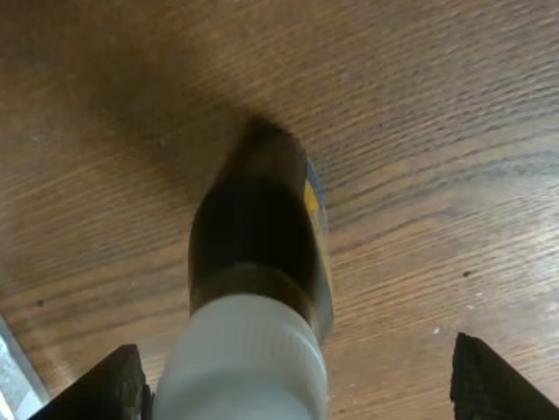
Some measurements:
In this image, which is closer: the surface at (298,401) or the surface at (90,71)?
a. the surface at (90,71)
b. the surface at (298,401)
b
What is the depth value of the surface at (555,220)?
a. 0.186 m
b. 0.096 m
a
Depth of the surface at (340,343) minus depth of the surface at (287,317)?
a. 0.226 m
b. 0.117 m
b
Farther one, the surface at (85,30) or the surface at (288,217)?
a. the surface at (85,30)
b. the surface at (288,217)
a
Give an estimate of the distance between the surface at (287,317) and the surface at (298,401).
0.016 m
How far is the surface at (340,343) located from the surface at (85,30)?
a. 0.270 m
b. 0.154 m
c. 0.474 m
b
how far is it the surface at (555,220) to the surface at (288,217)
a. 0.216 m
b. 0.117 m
b
